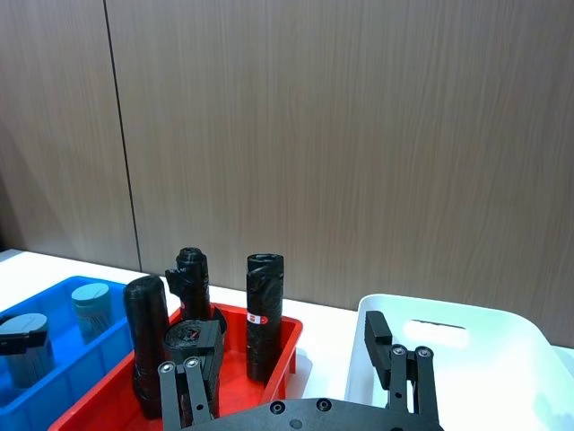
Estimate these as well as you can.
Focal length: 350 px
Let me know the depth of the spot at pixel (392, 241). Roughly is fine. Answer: About 57 centimetres from the camera.
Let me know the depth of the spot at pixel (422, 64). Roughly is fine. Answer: About 48 centimetres from the camera.
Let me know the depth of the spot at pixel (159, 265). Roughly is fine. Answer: About 73 centimetres from the camera.
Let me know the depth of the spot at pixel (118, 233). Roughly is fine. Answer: About 74 centimetres from the camera.
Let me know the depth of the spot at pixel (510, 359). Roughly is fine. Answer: About 41 centimetres from the camera.
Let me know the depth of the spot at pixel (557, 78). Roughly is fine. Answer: About 44 centimetres from the camera.
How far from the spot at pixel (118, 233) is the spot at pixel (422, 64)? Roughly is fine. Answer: The distance is about 64 centimetres.
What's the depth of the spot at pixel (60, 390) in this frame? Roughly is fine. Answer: It's roughly 38 centimetres from the lens.
